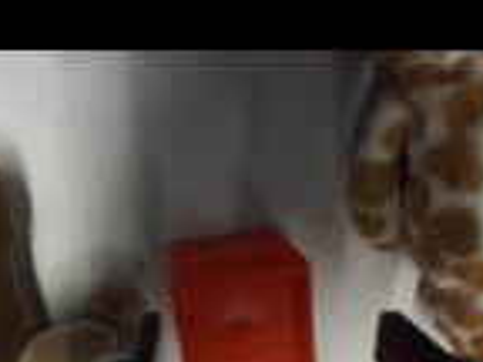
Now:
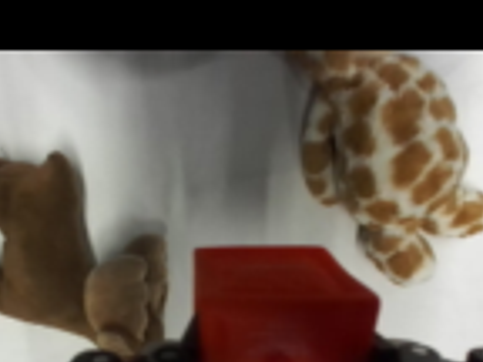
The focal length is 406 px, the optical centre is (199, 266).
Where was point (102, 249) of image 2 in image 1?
[53, 300]
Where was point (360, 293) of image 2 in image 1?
moved
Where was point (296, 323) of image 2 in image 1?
moved
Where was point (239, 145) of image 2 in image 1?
[261, 161]
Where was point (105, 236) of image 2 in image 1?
[59, 281]
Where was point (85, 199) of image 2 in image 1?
[31, 227]
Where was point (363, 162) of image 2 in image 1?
[462, 200]
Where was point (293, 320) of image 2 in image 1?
moved
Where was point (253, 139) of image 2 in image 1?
[281, 152]
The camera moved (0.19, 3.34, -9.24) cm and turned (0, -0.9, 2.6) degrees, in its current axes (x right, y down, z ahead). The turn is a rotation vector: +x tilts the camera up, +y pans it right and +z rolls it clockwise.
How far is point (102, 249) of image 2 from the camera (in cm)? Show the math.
Match in image 1: (53, 300)
Lens distortion: small
Corrected for the turn = (53, 300) rotated by (0, 0.9, -2.6) degrees = (62, 306)
Parallax in y = 306 - 249 = 57 px
Pixels from centre = 306 - 266 = 40 px
Depth = (focal length * move down - pixels from centre * move ahead) / parallax = (406 * 3.34 - 40 * (-9.24)) / 57 = (1356.04 - (-369.6)) / 57 = 1725.64 / 57 = 30.3 cm
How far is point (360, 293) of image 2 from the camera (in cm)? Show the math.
Match in image 1: it moved, so can't triangulate
Estimated depth ≈ 12.7 cm
